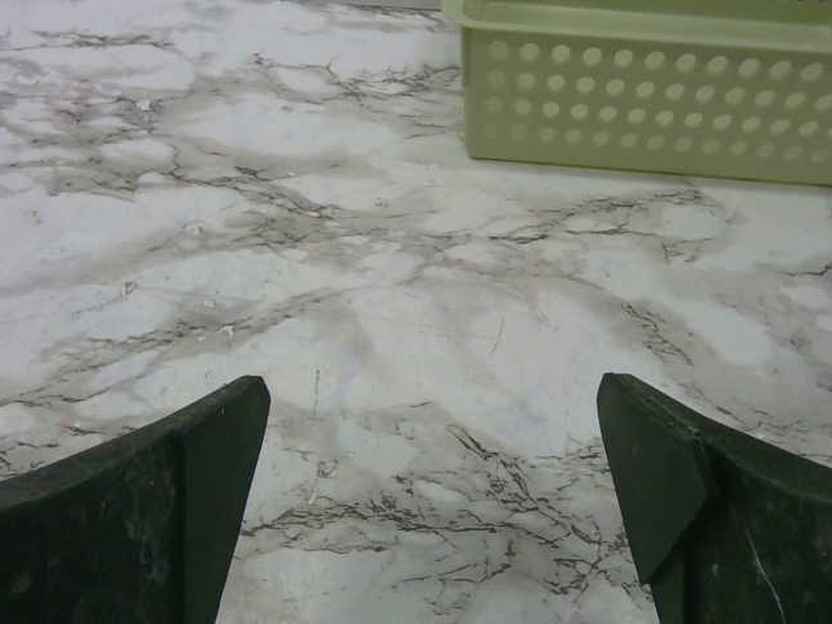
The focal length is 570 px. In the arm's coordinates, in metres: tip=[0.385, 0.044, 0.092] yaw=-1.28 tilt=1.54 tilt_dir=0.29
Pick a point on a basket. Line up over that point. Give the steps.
Basket: pixel (805, 91)
Spot straight below the gripper: (434, 496)
Error right in the image ≈ 0.177 m
Error up in the image ≈ 0.172 m
Image right, in the arm's axes = (cos(yaw), sin(yaw)) = (cos(-1.28), sin(-1.28)) = (0.287, -0.958)
Image up, in the arm's axes = (-sin(yaw), cos(yaw)) = (0.958, 0.287)
Move = error right × image right + error up × image up = 0.177 × (0.287, -0.958) + 0.172 × (0.958, 0.287) = (0.216, -0.120) m
New position = tip + move = (0.385, 0.044) + (0.216, -0.120) = (0.601, -0.076) m
Length of the move = √(0.216² + (-0.120)²) = 0.247 m
Lined up already (within 0.02 m)? 0.247 ≥ 0.02, so no
